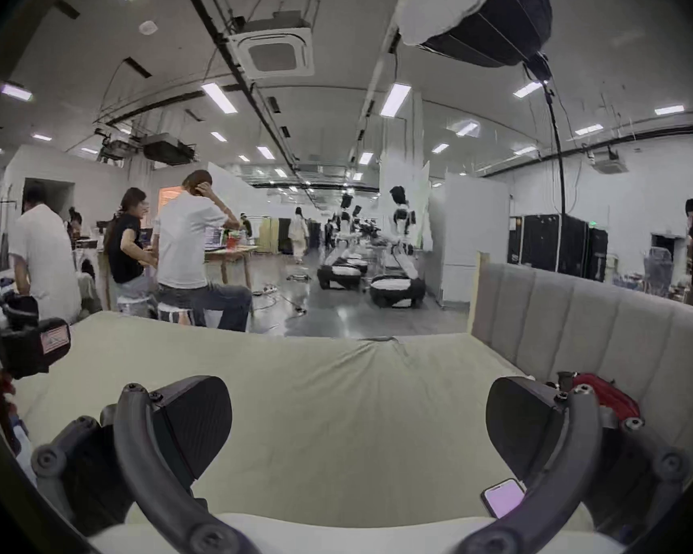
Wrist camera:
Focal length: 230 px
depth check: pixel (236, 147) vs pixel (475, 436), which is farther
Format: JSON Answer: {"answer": "pixel (236, 147)"}
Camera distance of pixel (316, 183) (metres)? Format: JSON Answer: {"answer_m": 7.80}
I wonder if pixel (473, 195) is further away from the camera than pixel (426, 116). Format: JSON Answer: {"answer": false}
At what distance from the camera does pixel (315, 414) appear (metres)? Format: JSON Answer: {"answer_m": 0.49}
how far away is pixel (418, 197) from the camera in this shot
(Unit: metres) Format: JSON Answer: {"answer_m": 3.50}
